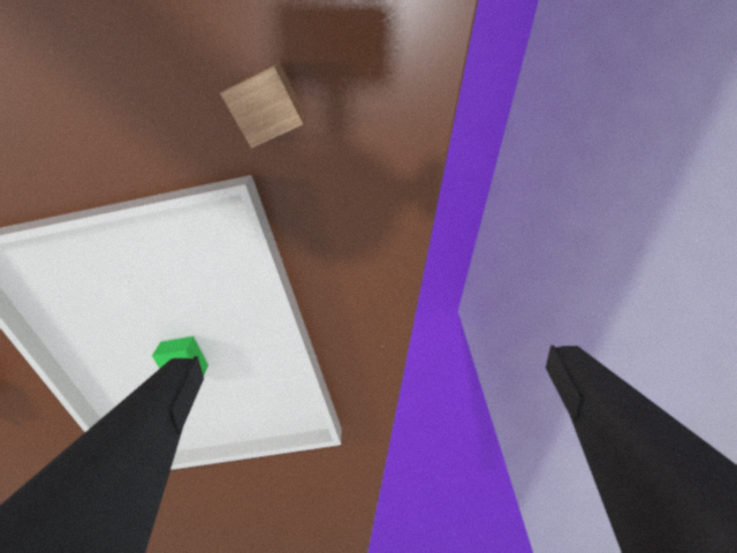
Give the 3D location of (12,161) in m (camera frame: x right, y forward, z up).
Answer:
(-0.273, 0.339, 0.088)

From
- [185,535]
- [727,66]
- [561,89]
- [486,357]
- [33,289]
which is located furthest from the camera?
[486,357]

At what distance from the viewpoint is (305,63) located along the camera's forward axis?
0.31 meters

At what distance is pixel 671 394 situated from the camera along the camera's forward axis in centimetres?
46.5

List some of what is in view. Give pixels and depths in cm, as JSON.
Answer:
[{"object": "block", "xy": [264, 105], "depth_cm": 29.8}, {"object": "tray", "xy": [164, 292], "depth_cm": 39.8}]

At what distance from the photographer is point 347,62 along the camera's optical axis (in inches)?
12.03

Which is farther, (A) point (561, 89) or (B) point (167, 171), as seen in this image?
(A) point (561, 89)

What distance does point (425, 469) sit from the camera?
5.586 ft

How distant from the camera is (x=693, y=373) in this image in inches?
17.30

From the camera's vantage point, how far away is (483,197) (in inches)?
44.40

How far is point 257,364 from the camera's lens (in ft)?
1.46

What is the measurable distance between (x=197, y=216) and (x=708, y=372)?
0.49 m

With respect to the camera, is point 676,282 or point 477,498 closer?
point 676,282

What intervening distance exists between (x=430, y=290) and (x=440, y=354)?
0.24 metres

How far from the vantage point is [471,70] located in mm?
973

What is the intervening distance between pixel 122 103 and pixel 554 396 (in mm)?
691

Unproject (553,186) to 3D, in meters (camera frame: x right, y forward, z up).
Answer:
(0.323, 0.773, 0.158)

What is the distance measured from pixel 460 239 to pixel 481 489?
113.5 cm
